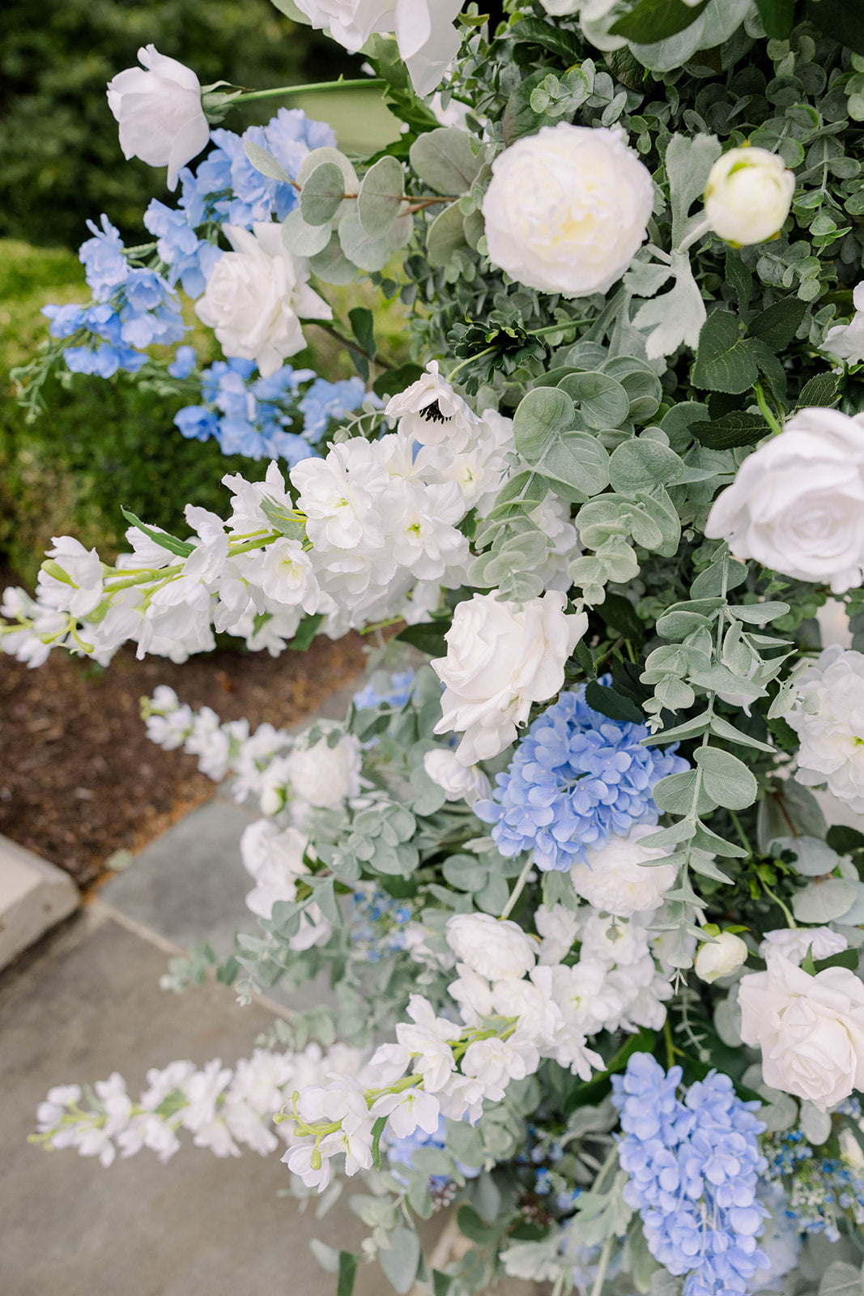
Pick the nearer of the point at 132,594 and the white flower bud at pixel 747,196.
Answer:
white flower bud at pixel 747,196
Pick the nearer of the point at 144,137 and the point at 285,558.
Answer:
point at 285,558
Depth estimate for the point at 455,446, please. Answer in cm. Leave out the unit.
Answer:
71.9
